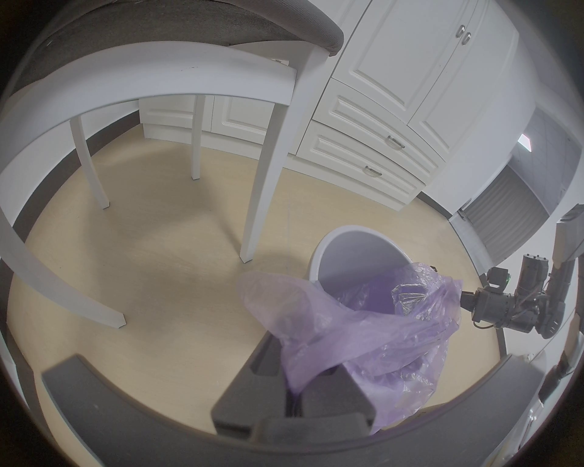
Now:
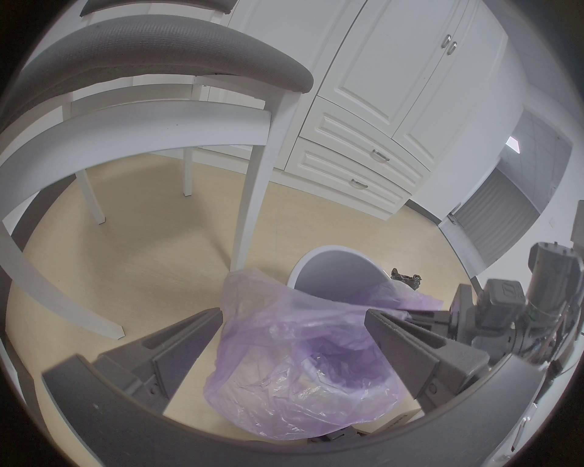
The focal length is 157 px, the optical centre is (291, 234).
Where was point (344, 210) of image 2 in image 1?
[356, 198]
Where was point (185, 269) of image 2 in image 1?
[193, 253]
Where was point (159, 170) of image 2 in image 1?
[166, 155]
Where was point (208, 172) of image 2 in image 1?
[217, 156]
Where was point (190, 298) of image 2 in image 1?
[197, 283]
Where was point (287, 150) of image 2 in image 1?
[300, 133]
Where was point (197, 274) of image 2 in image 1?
[205, 258]
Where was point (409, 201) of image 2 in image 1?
[421, 193]
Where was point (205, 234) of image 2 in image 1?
[213, 218]
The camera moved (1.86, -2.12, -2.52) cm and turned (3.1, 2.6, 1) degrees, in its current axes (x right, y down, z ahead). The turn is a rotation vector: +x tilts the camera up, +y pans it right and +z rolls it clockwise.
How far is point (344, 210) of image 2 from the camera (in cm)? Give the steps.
In image 1: (356, 198)
Lens distortion: small
With the camera's turn undone = (356, 198) rotated by (-3.1, -2.6, -1) degrees = (347, 206)
Disparity in y = 206 - 210 = -4 px, too small to triangulate
Depth by eye ≈ 87.3 cm
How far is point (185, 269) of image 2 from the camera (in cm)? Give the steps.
In image 1: (193, 253)
Lens distortion: too large to triangulate
Depth by eye ≈ 36.3 cm
